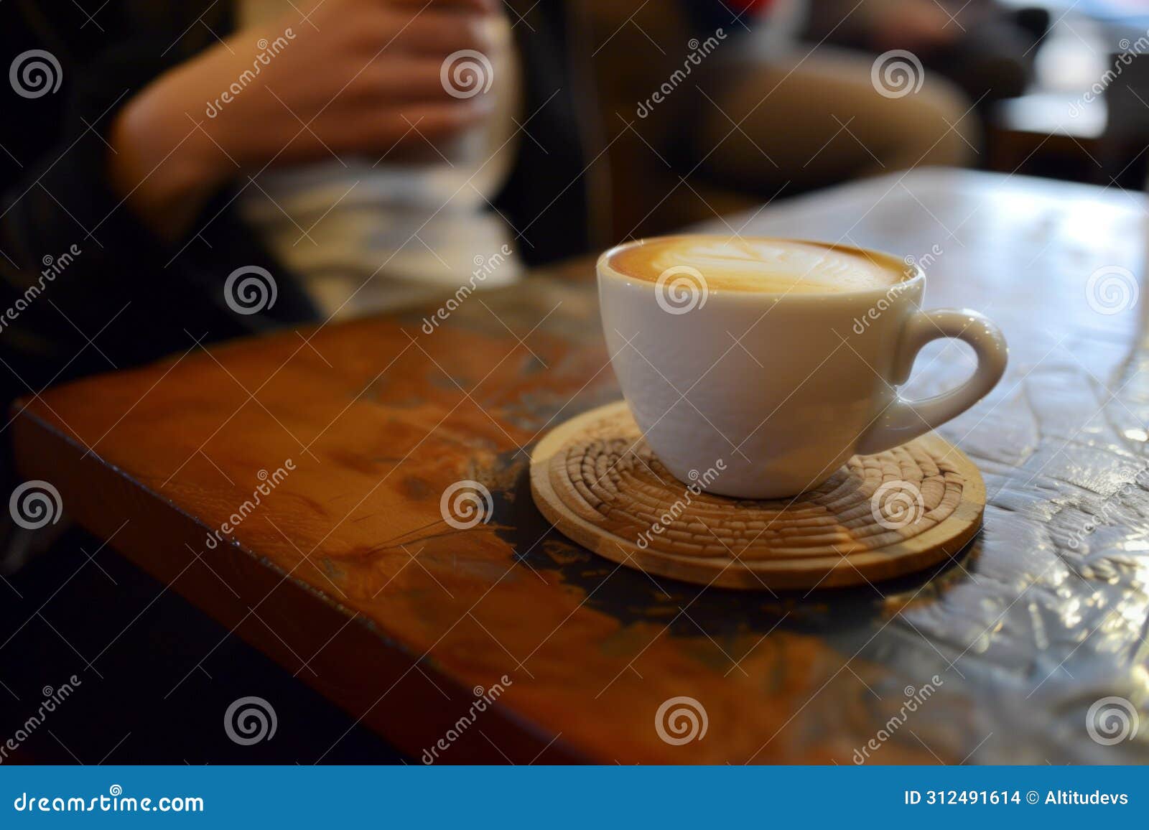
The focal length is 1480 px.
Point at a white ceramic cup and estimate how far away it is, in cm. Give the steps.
Location: (780, 375)
Opposite edges: (615, 371), (1001, 375)
Apparent span = sqrt((1001 - 615)^2 + (375 - 371)^2) = 386 px
Physical span ≈ 10.8 cm
Distance = focal length * physical span / apparent span = 1480 * 10.8 / 386 = 41.4 cm
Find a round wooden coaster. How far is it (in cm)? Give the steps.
Location: (748, 533)
Opposite edges: (531, 491), (979, 525)
Apparent span = sqrt((979 - 531)^2 + (525 - 491)^2) = 449 px
Physical span ≈ 12.6 cm
Distance = focal length * physical span / apparent span = 1480 * 12.6 / 449 = 41.5 cm
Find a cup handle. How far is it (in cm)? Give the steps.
Location: (945, 403)
Opposite edges: (867, 454), (987, 317)
Apparent span = sqrt((987 - 867)^2 + (454 - 317)^2) = 182 px
Physical span ≈ 5.2 cm
Distance = focal length * physical span / apparent span = 1480 * 5.2 / 182 = 42.3 cm
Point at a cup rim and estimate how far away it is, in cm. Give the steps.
Location: (791, 294)
Opposite edges: (600, 254), (924, 277)
Apparent span = sqrt((924 - 600)^2 + (277 - 254)^2) = 325 px
Physical span ≈ 9.5 cm
Distance = focal length * physical span / apparent span = 1480 * 9.5 / 325 = 43.3 cm
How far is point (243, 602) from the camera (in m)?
0.41
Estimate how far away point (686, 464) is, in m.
0.43
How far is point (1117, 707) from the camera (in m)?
0.35
